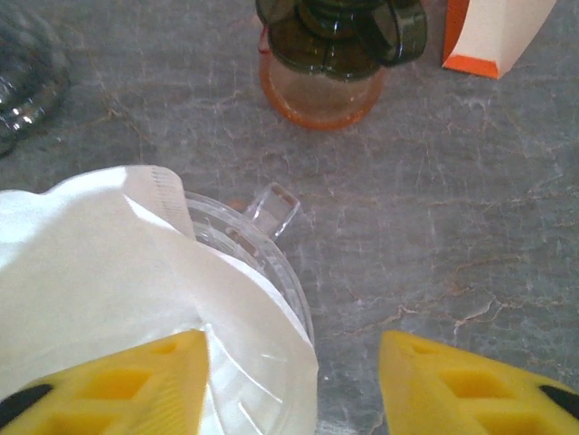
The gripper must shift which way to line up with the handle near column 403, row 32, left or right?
right
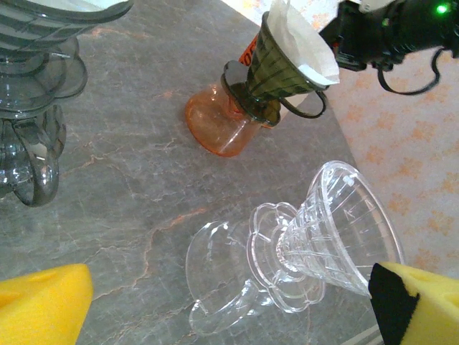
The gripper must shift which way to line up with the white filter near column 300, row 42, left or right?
right
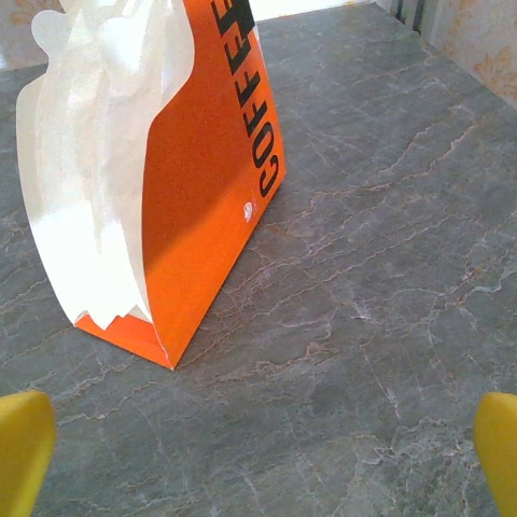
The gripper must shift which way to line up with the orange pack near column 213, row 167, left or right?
left
